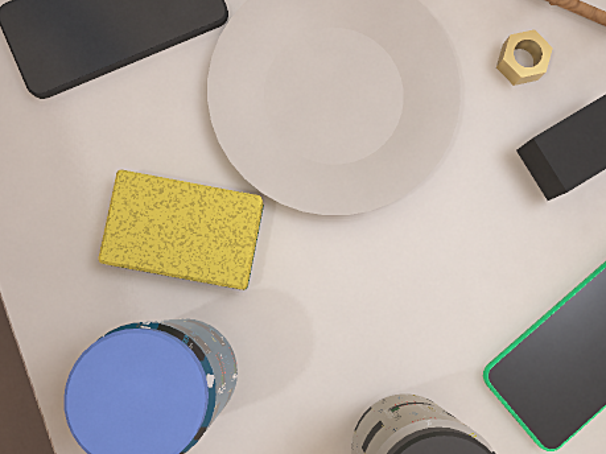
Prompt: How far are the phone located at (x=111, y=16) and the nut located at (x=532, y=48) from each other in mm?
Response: 304 millimetres

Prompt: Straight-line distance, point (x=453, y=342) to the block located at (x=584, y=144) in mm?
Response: 162 millimetres

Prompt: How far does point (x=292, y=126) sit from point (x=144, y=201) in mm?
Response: 117 millimetres

